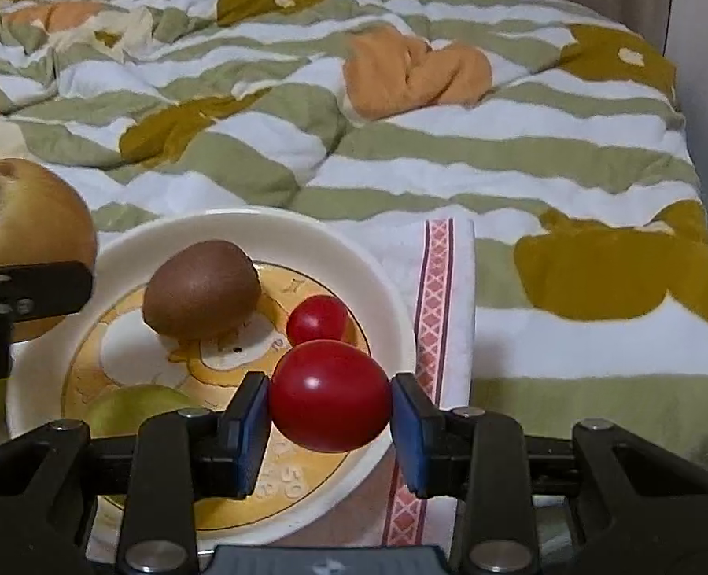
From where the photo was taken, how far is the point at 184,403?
238mm

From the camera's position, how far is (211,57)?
2.944ft

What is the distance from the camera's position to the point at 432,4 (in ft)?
3.38

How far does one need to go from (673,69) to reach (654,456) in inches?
42.39

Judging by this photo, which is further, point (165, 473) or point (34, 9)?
point (34, 9)

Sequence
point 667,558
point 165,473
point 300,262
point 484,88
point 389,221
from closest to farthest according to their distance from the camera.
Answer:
point 667,558 → point 165,473 → point 300,262 → point 389,221 → point 484,88

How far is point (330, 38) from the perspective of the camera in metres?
0.92

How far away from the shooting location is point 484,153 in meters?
0.72

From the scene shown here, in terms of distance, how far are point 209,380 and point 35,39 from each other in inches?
39.00

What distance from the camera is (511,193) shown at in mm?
655

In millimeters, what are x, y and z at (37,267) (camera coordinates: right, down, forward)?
(-105, -6, 175)

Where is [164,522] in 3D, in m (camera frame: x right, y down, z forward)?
(-0.023, 0.030, 0.066)

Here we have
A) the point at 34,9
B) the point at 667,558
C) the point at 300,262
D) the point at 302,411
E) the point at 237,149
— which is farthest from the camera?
the point at 34,9

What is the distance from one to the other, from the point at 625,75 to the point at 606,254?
51.1 centimetres

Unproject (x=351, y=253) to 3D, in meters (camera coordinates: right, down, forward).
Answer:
(-0.001, -0.018, 0.309)

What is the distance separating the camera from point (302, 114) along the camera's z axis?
72.6cm

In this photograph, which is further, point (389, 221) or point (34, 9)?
point (34, 9)

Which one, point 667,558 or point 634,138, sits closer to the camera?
point 667,558

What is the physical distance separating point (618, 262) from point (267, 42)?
0.72 metres

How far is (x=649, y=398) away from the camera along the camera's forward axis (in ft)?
1.29

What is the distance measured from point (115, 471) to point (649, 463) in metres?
0.09

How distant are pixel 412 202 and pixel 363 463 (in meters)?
0.47

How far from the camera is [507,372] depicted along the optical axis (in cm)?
44.1
